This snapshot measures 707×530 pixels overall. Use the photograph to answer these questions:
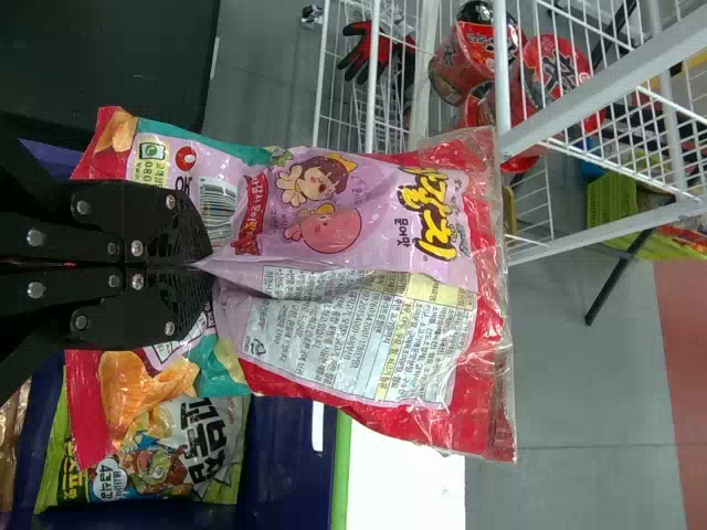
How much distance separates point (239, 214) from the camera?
191 millimetres

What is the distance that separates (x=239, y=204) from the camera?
19.3cm

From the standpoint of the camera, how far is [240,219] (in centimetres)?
19.0
